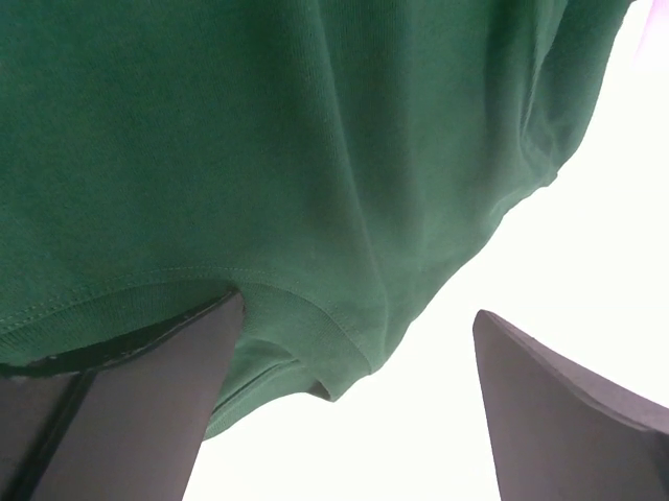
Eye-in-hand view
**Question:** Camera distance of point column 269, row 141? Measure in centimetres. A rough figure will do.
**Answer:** It's roughly 13 centimetres from the lens.

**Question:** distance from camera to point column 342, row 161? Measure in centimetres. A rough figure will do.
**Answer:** Depth: 14 centimetres.

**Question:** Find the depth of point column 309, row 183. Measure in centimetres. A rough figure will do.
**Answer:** About 14 centimetres from the camera.

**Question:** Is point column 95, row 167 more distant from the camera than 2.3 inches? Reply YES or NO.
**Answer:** YES

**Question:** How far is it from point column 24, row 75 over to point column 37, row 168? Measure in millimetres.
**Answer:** It comes to 22 millimetres.

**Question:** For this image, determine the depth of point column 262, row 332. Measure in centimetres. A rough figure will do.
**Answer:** Roughly 17 centimetres from the viewpoint.

